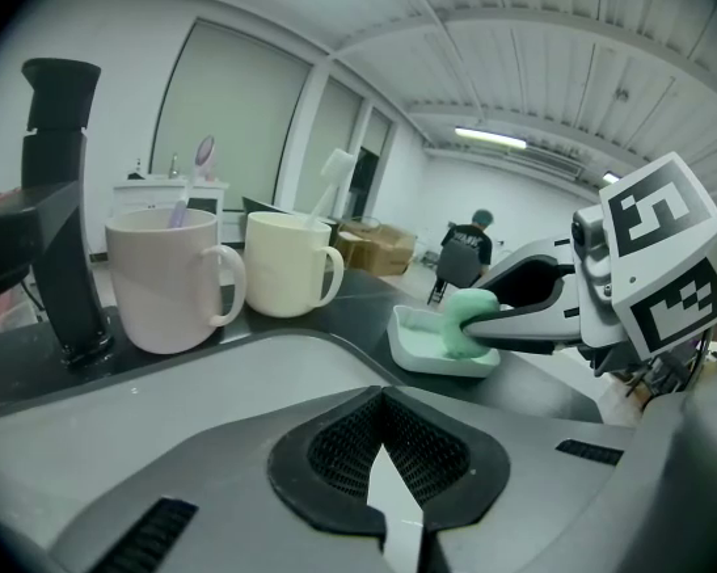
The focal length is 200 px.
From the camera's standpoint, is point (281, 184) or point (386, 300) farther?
point (281, 184)

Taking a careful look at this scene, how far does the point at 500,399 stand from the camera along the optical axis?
0.151 m

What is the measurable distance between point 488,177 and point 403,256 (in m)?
2.758

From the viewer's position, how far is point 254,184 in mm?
2238

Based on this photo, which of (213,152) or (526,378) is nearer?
(526,378)

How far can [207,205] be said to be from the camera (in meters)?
1.520

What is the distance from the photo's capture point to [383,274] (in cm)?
273.0

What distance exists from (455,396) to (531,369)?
0.535ft

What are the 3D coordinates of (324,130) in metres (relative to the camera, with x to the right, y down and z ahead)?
(-0.528, -2.242, 2.430)

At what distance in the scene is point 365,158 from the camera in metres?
3.206

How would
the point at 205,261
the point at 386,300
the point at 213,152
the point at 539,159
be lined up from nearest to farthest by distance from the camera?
1. the point at 205,261
2. the point at 386,300
3. the point at 213,152
4. the point at 539,159

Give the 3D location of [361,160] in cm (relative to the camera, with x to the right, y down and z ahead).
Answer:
(1.5, -223.7, 318.8)

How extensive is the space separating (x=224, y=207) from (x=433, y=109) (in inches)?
134.82

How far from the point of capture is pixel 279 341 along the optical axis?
6.76 inches

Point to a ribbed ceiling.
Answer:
[540,47]

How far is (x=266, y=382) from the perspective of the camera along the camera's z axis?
132mm

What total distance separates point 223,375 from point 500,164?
449.6cm

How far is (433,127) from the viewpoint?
3.204 m
